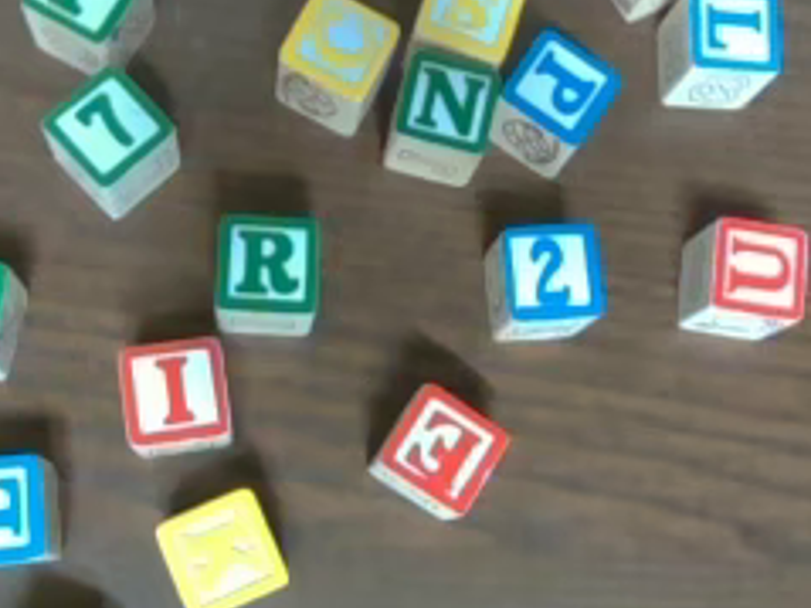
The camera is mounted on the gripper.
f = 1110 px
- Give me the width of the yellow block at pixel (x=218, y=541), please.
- around 3.1 centimeters
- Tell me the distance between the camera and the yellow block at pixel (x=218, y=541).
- around 31.5 centimeters
